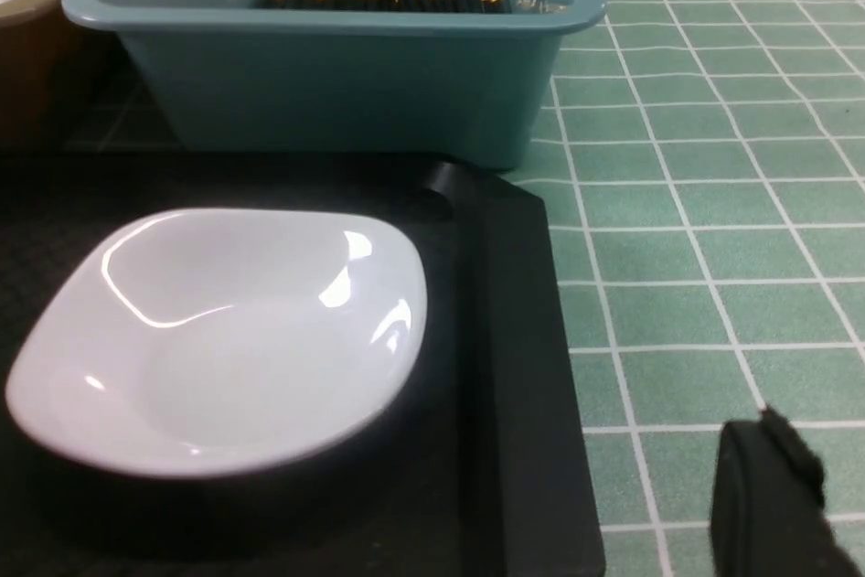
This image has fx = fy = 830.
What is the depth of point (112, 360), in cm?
28.9
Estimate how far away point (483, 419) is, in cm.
27.0
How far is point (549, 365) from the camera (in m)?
0.276
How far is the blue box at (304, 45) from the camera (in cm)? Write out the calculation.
Physical span ≈ 18.3 cm
Edge pixels: (123, 45), (560, 45)
Span in the image = 560 - 123 = 437 px
Distance = focal length × physical span / span in the image = 830 × 18.3 / 437 = 34.8 cm
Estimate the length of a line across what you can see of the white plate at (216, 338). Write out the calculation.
Physical span ≈ 12.9 cm
Edge pixels: (25, 343), (421, 343)
Span in the image = 421 - 25 = 396 px
